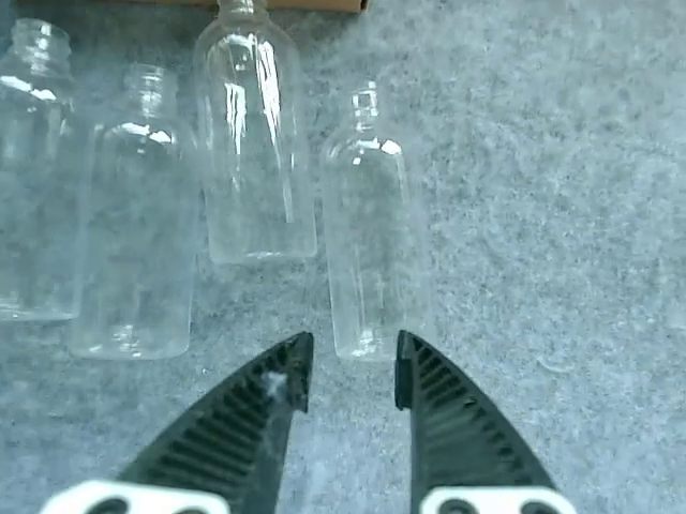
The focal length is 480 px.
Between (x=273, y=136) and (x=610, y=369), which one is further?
(x=610, y=369)

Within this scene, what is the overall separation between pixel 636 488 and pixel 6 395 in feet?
0.950

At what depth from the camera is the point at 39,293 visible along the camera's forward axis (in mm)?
200

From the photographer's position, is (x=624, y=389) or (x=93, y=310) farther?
(x=624, y=389)

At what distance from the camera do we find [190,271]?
0.208 metres

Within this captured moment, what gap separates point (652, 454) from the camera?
0.239 metres

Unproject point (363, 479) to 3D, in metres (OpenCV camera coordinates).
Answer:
(0.004, 0.100, 0.219)

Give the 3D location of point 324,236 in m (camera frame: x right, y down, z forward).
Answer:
(-0.014, -0.010, 0.216)

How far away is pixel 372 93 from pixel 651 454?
0.726 ft

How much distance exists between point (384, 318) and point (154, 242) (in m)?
0.105

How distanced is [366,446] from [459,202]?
119 millimetres

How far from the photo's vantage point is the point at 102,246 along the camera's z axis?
7.99 inches

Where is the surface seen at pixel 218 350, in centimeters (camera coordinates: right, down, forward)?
(-5.9, 4.1, 21.0)

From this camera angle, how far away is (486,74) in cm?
22.7

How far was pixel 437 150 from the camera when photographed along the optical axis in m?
0.223

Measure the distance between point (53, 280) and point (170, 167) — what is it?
6.7cm

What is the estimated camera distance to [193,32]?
0.209m

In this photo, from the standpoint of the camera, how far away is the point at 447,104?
22.4 cm

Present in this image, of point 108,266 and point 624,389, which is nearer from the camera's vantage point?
point 108,266

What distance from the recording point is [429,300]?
0.731ft

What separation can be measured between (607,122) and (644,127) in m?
0.020
